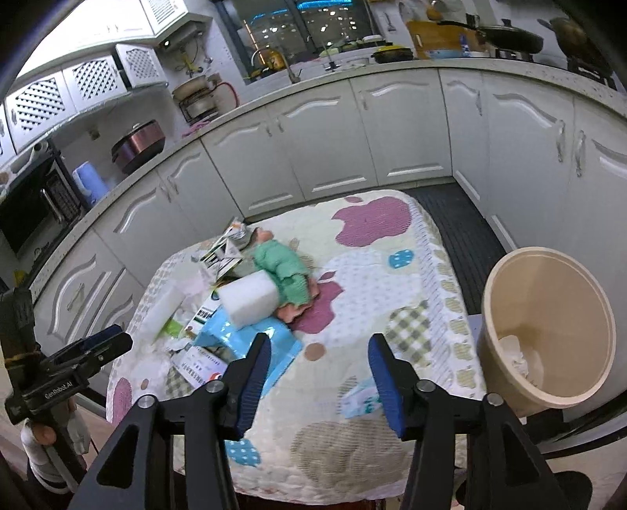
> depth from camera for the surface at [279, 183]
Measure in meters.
1.379
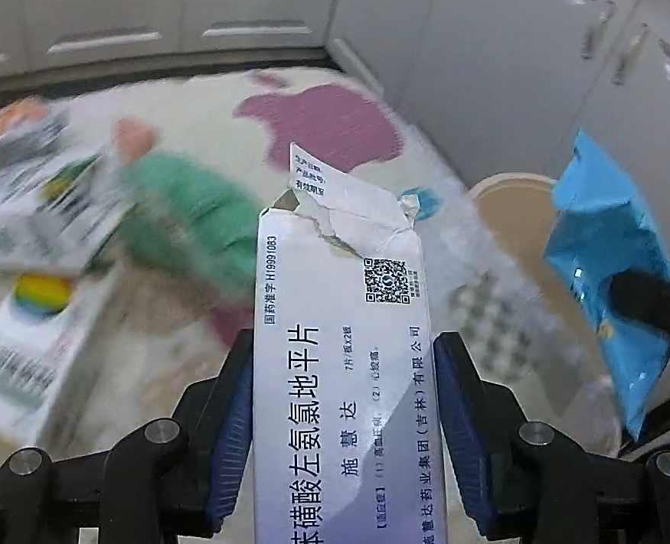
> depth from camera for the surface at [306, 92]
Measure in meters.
0.382
